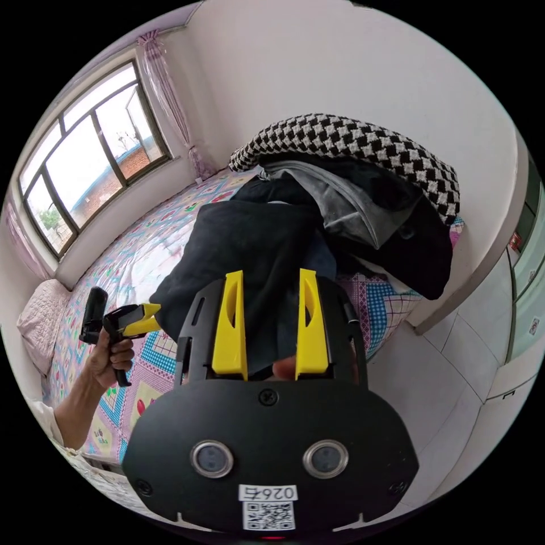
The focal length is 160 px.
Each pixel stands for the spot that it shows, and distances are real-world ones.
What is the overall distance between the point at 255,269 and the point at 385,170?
0.921 ft

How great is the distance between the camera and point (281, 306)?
24.1 centimetres

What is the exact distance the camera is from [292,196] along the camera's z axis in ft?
1.221

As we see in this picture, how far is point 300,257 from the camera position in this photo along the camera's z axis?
0.264m

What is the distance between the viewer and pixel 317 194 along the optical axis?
0.305 meters

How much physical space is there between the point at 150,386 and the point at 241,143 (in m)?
2.219

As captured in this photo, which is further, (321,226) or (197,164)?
(197,164)

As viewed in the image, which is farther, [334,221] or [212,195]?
[212,195]

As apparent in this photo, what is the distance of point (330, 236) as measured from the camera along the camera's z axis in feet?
1.092

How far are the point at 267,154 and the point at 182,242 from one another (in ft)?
2.193

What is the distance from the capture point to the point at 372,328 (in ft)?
1.080

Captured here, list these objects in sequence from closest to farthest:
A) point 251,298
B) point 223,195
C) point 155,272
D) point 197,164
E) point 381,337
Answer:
point 251,298
point 381,337
point 155,272
point 223,195
point 197,164

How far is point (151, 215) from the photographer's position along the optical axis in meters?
1.486

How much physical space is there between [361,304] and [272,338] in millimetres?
279

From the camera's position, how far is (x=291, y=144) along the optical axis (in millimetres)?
273

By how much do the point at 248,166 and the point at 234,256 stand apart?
1.087ft

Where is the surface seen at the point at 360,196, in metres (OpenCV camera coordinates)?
(0.151, -0.140, 0.234)

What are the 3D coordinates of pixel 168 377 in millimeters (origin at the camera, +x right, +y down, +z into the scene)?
(-295, 280, 342)

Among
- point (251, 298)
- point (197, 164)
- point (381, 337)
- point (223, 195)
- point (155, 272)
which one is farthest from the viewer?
point (197, 164)

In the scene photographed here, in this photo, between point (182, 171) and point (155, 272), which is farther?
point (182, 171)

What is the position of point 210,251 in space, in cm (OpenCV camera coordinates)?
(-12.7, -5.3, 30.3)

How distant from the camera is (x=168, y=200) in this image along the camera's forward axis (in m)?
1.684

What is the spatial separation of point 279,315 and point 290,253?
0.100 metres
